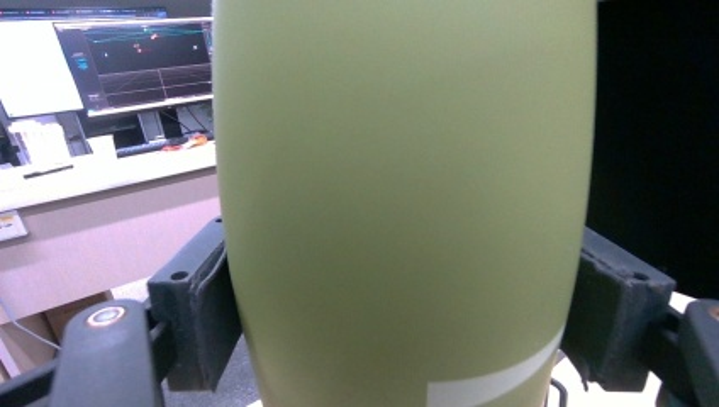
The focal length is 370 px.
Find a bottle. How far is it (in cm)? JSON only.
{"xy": [399, 204], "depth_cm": 5.1}
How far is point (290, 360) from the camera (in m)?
0.066
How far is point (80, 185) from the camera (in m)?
1.168
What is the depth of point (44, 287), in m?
1.213
